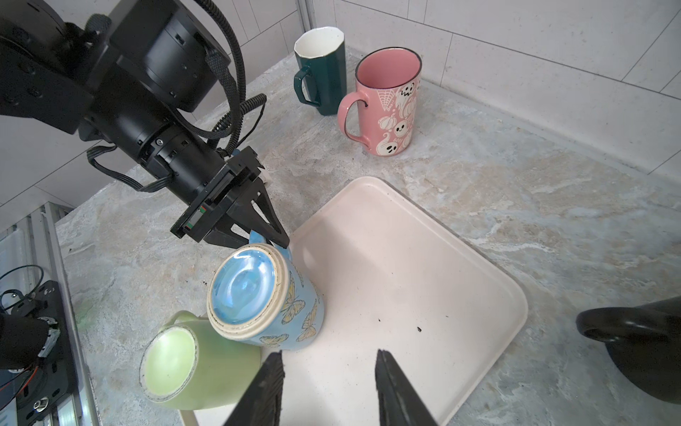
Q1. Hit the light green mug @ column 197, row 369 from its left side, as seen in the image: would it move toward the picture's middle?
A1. yes

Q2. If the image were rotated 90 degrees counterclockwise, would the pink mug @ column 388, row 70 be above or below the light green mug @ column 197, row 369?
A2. above

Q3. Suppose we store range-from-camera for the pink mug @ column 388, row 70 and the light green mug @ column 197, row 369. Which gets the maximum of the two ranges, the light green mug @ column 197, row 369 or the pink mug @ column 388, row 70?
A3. the pink mug

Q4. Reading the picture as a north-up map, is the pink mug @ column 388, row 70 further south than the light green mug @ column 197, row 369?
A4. no

